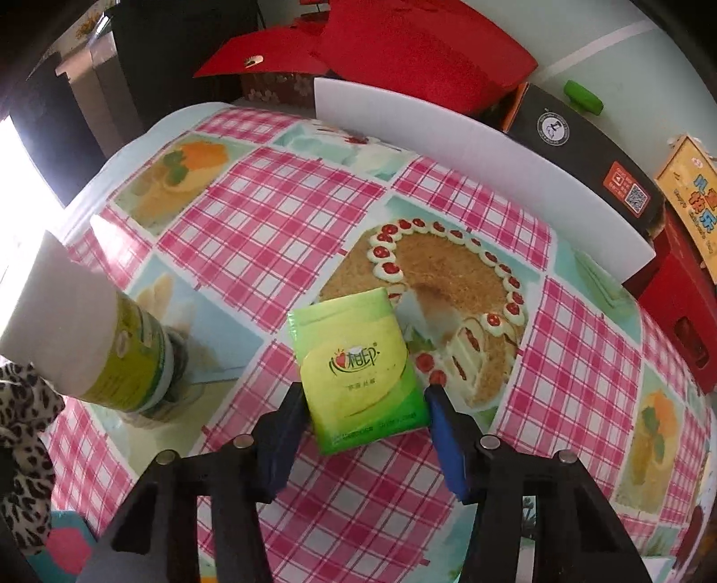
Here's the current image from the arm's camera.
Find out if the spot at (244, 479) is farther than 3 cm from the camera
Yep.
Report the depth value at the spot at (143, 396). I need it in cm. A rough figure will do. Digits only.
10
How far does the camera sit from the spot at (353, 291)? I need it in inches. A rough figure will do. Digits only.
6
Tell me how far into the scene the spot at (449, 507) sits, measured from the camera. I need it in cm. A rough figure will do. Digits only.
10
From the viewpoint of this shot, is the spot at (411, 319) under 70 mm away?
Nope.
